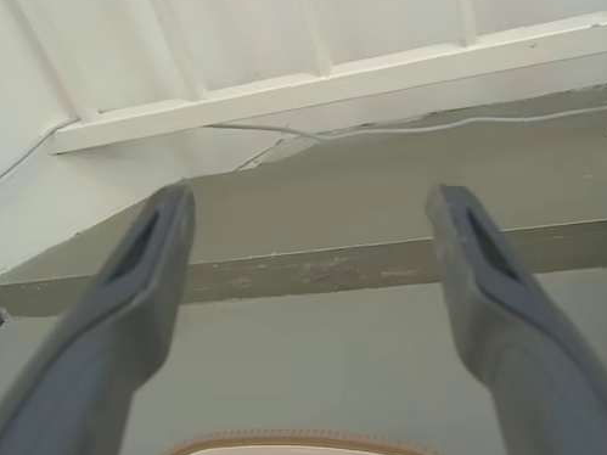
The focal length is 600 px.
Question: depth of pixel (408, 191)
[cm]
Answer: about 81.5 centimetres

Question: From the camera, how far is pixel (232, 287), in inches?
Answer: about 32.9 inches

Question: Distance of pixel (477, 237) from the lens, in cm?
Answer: about 9.4 centimetres

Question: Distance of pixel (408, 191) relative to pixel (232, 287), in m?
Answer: about 0.274 metres

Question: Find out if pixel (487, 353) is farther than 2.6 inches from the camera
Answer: yes

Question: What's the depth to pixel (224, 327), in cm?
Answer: about 81.3 centimetres

